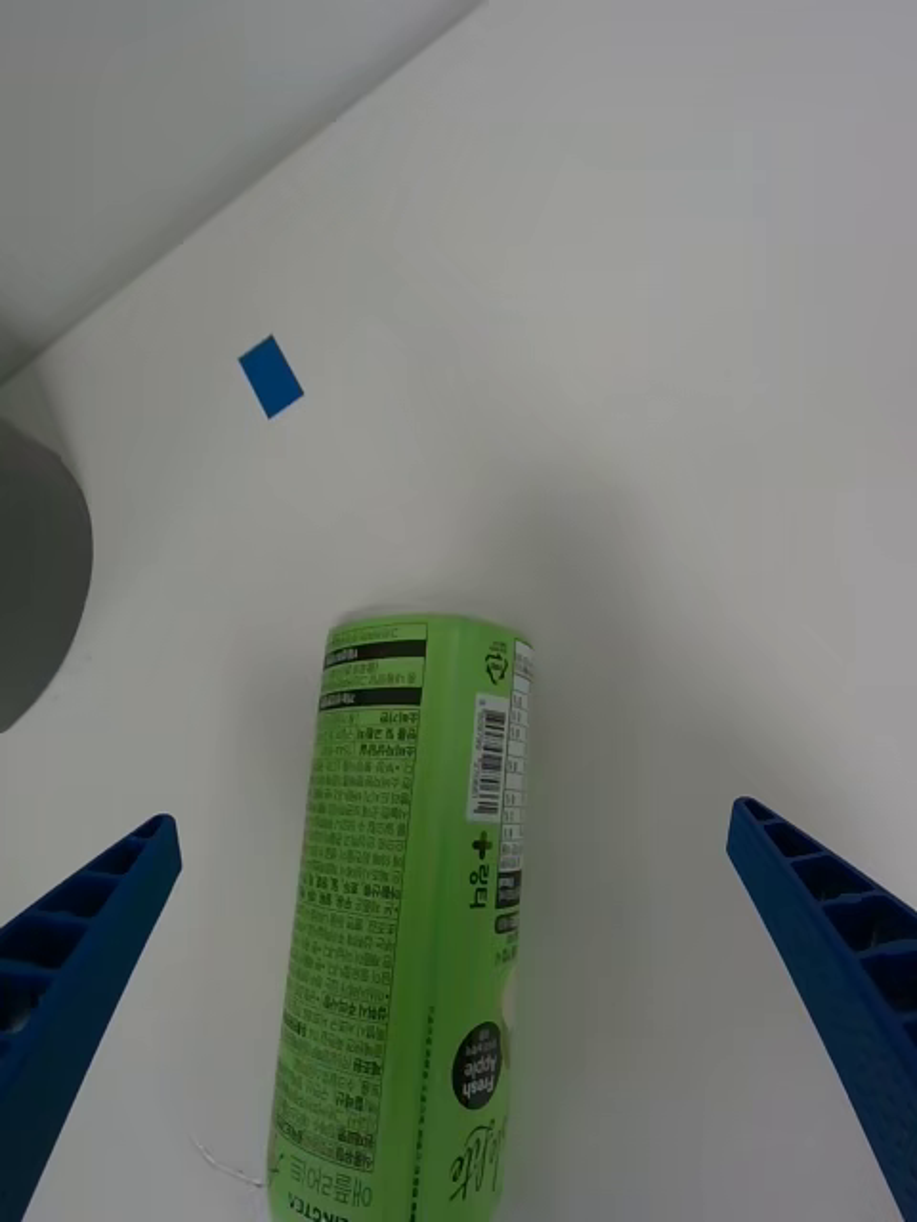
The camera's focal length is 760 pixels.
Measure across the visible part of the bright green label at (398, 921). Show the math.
Actual size ~ 6.0 cm
Endpoints: (297, 911), (517, 933)
Size in the image = sqrt((517 - 297)**2 + (933 - 911)**2) = 221 px
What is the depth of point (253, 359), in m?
0.327
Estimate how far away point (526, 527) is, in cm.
26.9
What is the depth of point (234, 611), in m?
0.297
